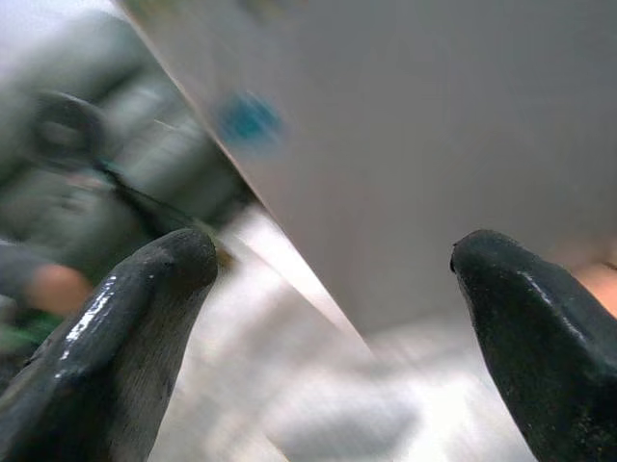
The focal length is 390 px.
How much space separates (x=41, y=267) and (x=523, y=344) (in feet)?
3.618

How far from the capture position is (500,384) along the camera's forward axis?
80 mm

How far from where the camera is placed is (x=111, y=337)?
0.061 m

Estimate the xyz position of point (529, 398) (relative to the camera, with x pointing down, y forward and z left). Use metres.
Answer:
(0.032, 0.072, -0.040)

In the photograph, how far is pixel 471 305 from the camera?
91 mm

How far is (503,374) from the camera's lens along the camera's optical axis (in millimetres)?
79

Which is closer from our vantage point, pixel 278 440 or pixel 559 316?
pixel 559 316

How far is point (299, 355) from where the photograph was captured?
42.68 inches

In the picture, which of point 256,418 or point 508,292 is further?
point 256,418

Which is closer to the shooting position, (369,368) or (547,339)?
(547,339)

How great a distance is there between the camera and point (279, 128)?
415 mm

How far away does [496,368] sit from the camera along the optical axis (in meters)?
0.081

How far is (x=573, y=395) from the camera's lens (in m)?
0.061

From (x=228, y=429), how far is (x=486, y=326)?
3.631 ft

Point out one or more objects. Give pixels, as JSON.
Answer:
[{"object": "grey door", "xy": [415, 144]}]

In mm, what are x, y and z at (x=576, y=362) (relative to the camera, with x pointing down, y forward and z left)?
(21, 60, -41)

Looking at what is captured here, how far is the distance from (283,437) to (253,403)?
6.02 inches
